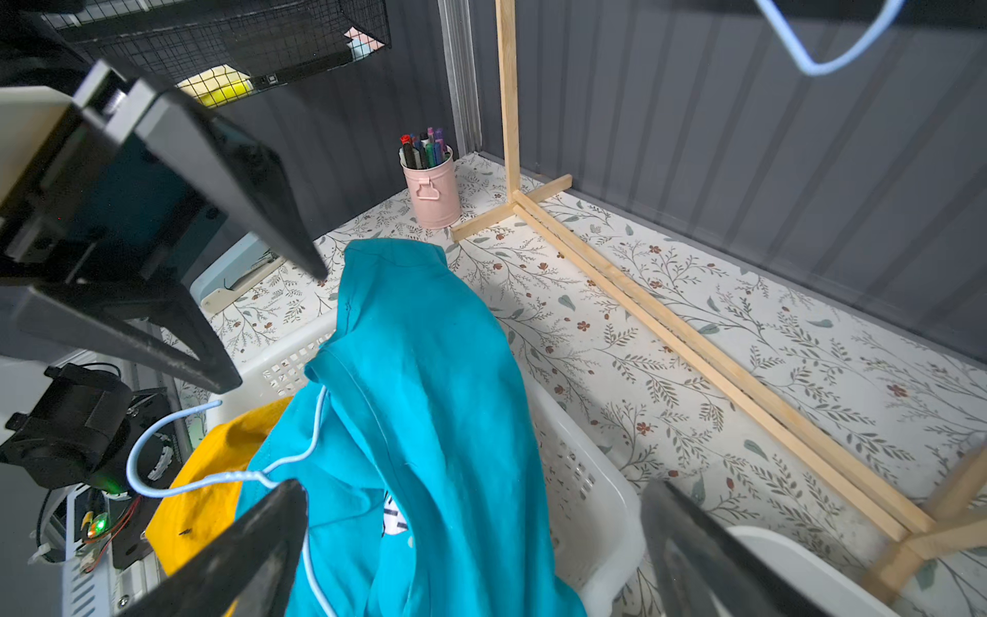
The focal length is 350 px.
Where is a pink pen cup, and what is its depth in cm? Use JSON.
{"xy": [433, 189], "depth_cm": 59.8}
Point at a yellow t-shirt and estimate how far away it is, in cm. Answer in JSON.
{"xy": [193, 517], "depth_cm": 25.3}
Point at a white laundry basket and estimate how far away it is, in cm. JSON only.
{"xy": [594, 504], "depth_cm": 27.5}
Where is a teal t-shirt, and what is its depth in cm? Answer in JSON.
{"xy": [426, 435], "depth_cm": 22.0}
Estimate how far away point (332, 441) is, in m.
0.227
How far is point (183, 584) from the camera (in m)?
0.062
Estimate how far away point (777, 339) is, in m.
0.429
